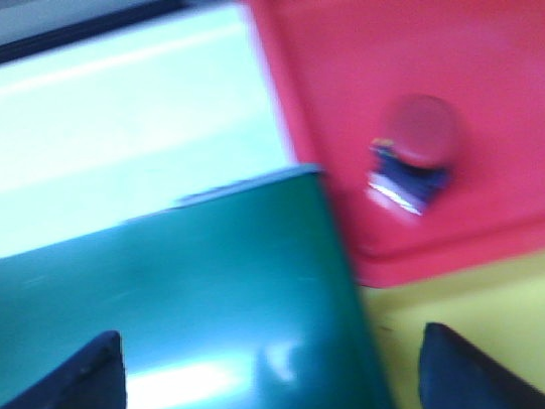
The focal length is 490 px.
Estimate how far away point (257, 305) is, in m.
0.24
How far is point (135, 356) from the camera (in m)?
0.25
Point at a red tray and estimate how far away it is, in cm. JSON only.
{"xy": [513, 62], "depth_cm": 34.0}
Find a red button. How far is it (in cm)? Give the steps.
Location: (424, 130)
Endpoints: (386, 128), (461, 135)
Apparent size = √((461 - 386)² + (135 - 128)²) = 75 px
Physical size ≈ 3.7 cm
Distance = focal length × physical size / apparent size = 490 × 3.7 / 75 = 24.2 cm
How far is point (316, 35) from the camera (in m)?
0.36
